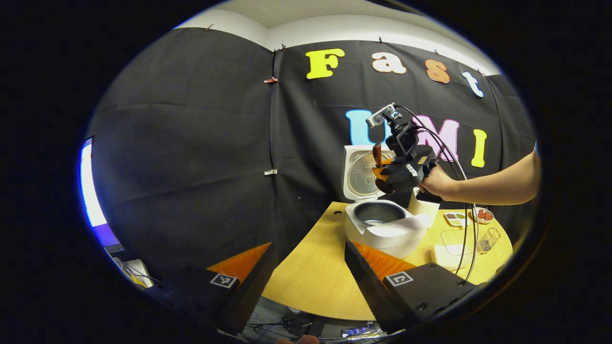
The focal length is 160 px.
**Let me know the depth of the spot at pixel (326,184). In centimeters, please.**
About 101.2cm.

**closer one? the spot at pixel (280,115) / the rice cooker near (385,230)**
The rice cooker near (385,230).

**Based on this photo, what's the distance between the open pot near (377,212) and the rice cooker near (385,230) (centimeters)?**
About 24.3cm.

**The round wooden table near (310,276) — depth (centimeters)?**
About 37.9cm.

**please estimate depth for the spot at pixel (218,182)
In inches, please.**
About 25.4in.

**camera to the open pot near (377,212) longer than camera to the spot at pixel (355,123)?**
No.

